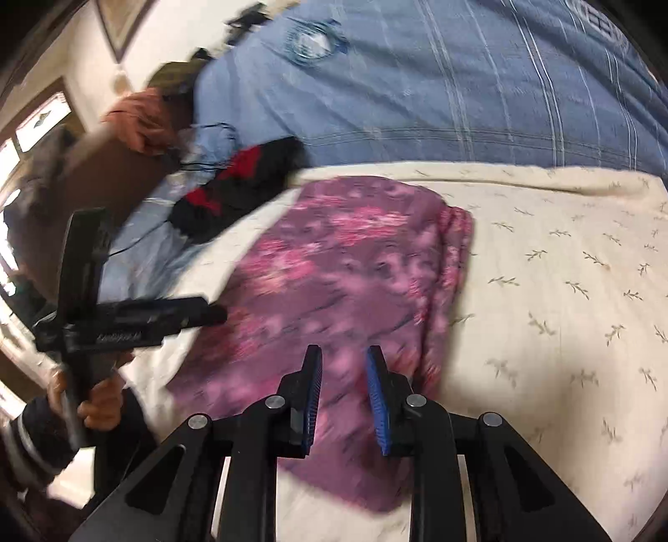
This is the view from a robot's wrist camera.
> What distance is there between the surface at 130,173 and the surface at 552,290? Round it. Answer in a sentence.
It's about 0.99 m.
> Depth of the surface at 552,290 from the viewer? Round it. Answer in a sentence.
The surface at 552,290 sits about 0.15 m away.
> the surface at 509,381 vs the surface at 130,173, which is further away
Answer in a sentence.
I'd go with the surface at 130,173.
> What's the distance to the surface at 279,126 from the camera position? Round it. Tell me briefly.
Looks like 0.49 m.
> By what amount is the surface at 201,207 deeper than the surface at 530,420? Round it. Tell me briefly.
Roughly 0.40 m.
> The surface at 279,126 and the surface at 509,381: distance? Round it. Tell me briefly.
Somewhere around 0.60 m.
